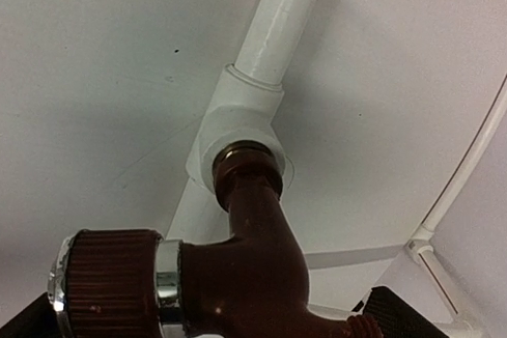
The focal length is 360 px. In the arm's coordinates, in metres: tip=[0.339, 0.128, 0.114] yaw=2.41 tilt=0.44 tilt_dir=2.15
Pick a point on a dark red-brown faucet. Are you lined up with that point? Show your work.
Dark red-brown faucet: pixel (132, 292)
Going straight down, the gripper lands at: (126, 121)
Gap right in the image ≈ -0.022 m
Gap up in the image ≈ 0.017 m (as if seen from straight overhead; perspective puts the point's pixel below the landing spot)
Image right, in the arm's axes = (cos(yaw), sin(yaw)) = (cos(2.41), sin(2.41)) = (-0.744, 0.668)
Image up, in the arm's axes = (-sin(yaw), cos(yaw)) = (-0.668, -0.744)
Move = gap right · image right + gap up · image up = -0.022 · (-0.744, 0.668) + 0.017 · (-0.668, -0.744) = (0.005, -0.027) m
Target = tip + move = (0.339, 0.128) + (0.005, -0.027) = (0.344, 0.101) m
Distance to move = √(0.005² + (-0.027)²) = 0.027 m
Lined up (within 0.02 m)? 0.027 ≥ 0.02, so no
